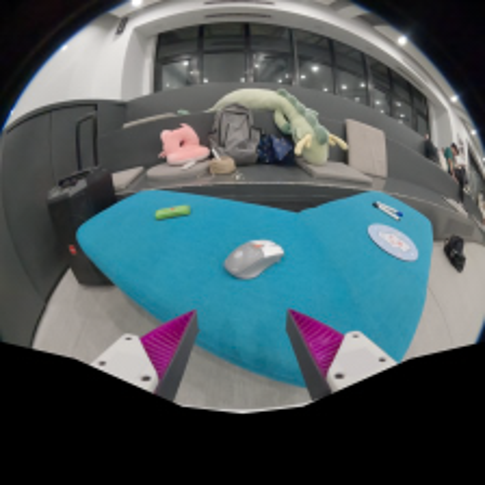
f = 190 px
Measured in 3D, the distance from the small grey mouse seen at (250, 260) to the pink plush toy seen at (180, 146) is 1169 millimeters.
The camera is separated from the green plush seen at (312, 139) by 985 millimeters.
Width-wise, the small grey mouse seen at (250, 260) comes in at 53 millimeters.
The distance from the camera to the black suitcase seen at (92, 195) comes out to 593 millimeters.
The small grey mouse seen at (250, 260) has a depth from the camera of 343 millimeters.
